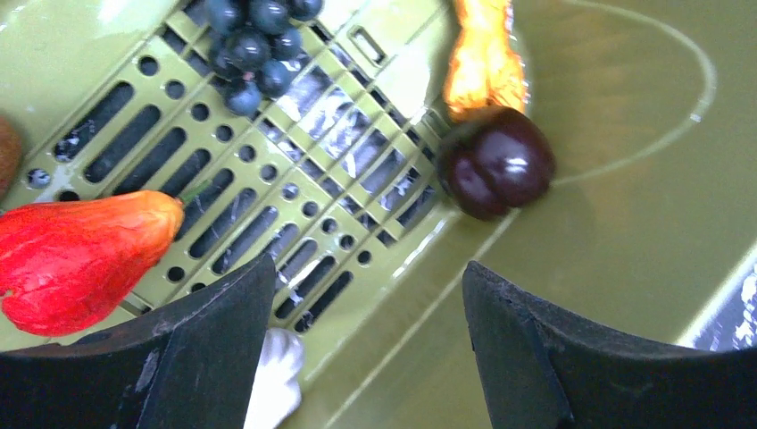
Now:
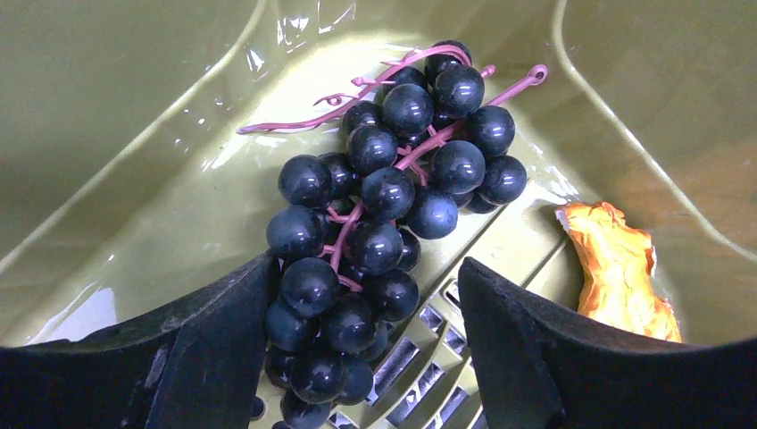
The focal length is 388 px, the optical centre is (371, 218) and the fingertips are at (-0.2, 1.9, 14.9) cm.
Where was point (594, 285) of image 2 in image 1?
[463, 34]
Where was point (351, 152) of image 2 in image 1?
out of view
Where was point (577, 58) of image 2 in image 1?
out of view
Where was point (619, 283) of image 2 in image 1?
[481, 30]
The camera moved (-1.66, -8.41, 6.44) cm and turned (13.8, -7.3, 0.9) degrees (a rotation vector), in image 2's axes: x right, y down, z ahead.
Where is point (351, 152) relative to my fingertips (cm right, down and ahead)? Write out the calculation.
Same point in image 1: out of view, so can't triangulate
Depth ≈ 13.9 cm
Right of the camera = (x - centre x) × depth / focal length = (351 - 371) × 13.9 / 388 = -0.7 cm
Down from the camera = (y - centre y) × depth / focal length = (152 - 218) × 13.9 / 388 = -2.4 cm
From the fingertips = (right, down, depth) - fingertips = (-0.7, -2.4, 13.9) - (-0.2, 1.9, 14.9) = (-0.5, -4.3, -1.0) cm
If I closed now, would that point be between the fingertips? no
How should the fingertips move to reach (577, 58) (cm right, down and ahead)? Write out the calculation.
Same point in image 1: out of view, so can't triangulate
Depth ≈ 13.3 cm
Right of the camera ≈ 7.2 cm
Down from the camera ≈ -5.6 cm
From the fingertips = (right, down, depth) - fingertips = (7.2, -5.6, 13.3) - (-0.2, 1.9, 14.9) = (7.4, -7.5, -1.6) cm
If I closed now, would that point be between the fingertips? no
